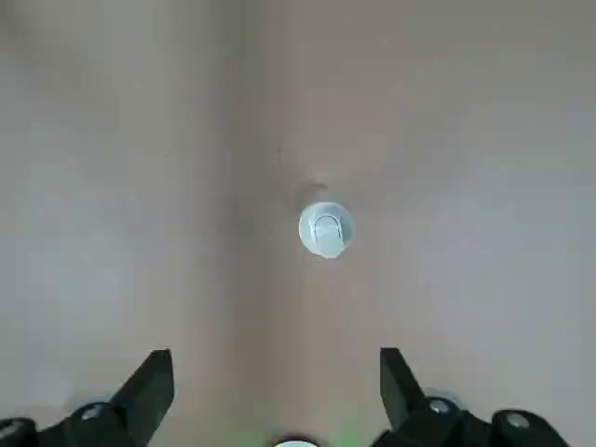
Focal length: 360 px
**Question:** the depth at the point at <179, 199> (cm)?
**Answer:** 61.3

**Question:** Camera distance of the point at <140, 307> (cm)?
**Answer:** 65.2

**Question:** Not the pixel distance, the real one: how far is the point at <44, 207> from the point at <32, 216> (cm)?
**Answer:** 2.9

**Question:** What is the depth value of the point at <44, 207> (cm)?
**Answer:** 62.0

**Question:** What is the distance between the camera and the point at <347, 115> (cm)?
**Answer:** 58.0

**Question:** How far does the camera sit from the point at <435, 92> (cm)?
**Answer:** 57.0

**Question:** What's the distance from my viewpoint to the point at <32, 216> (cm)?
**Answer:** 62.4

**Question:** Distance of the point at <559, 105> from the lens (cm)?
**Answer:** 56.9

